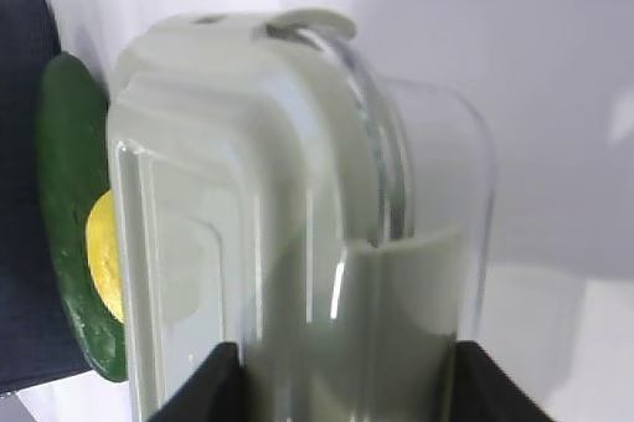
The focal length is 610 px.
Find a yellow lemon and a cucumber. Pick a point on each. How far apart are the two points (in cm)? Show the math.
Yellow lemon: pixel (101, 227), depth ≈ 25.2 cm
Cucumber: pixel (72, 103), depth ≈ 31.0 cm
Gap in the image plane ≈ 7.6 cm
Depth gap = 31.0 - 25.2 = 5.8 cm
Distance = √(gap in the image plane² + depth gap²) = √(7.6² + 5.8²) = 9.6 cm
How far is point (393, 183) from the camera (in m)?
0.093
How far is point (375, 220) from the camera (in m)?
0.092
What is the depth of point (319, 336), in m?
0.097
